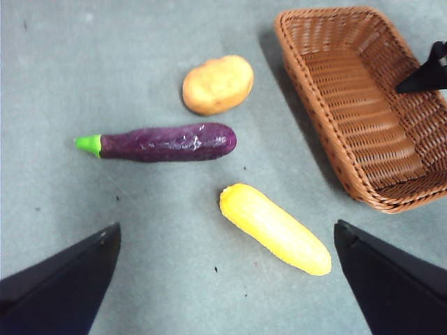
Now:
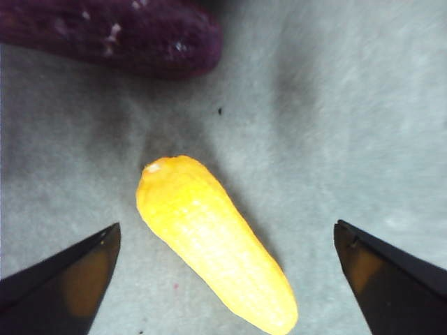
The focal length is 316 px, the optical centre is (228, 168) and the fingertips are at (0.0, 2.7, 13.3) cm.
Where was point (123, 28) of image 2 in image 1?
[199, 137]
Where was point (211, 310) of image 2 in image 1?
[282, 275]
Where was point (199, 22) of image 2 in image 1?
[225, 129]
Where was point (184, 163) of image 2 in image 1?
[238, 184]
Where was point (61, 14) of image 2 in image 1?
[176, 139]
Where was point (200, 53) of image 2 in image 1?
[229, 140]
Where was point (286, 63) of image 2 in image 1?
[267, 140]
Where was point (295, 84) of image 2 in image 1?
[275, 147]
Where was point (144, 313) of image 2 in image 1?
[244, 283]
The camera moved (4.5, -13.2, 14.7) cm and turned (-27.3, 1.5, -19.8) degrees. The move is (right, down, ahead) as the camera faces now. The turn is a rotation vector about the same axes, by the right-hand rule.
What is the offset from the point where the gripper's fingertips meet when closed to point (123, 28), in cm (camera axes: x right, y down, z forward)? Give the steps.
In image 1: (199, 137)
Lens distortion: small
Without the rotation = (199, 137) rotated by (27.3, -1.5, 19.8) degrees = (229, -45)
Disparity in x = 229 - 123 = 106 px
Pixels from centre = 229 - 228 = 1 px
Depth = (focal length × move right - pixels from centre × move ahead) / disparity = (316 × 4.5 - 1 × 14.7) / 106 = (1422 - 14.7) / 106 = 1407.3 / 106 = 13.3 cm
Right of the camera = (x - centre x) × depth / focal length = (123 - 228) × 13.3 / 316 = -4.4 cm
Down from the camera = (y - centre y) × depth / focal length = (28 - 168) × 13.3 / 316 = -5.9 cm
From the fingertips = (right, down, depth) - fingertips = (-4.4, -5.9, 13.3) - (0.0, 2.7, 13.3) = (-4.4, -8.6, 0.0) cm
Is that point where the fingertips would close? no
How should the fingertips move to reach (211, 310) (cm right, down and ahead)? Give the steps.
In image 1: (282, 275)
Lens distortion: small
Without the rotation = (282, 275) rotated by (27.3, -1.5, 19.8) degrees = (259, 133)
Disparity in y = 133 - 310 = -177 px
Pixels from centre = 133 - 168 = -35 px
Depth = (focal length × move down - pixels from centre × move ahead) / disparity = (316 × (-13.2) - (-35) × 14.7) / (-177) = (-4171.2 - (-514.5)) / (-177) = -3656.7 / (-177) = 20.7 cm
Right of the camera = (x - centre x) × depth / focal length = (211 - 228) × 20.7 / 316 = -1.1 cm
Down from the camera = (y - centre y) × depth / focal length = (310 - 168) × 20.7 / 316 = 9.3 cm
From the fingertips = (right, down, depth) - fingertips = (-1.1, 9.3, 20.7) - (0.0, 2.7, 13.3) = (-1.1, 6.6, 7.4) cm
Is that point where the fingertips would close? no
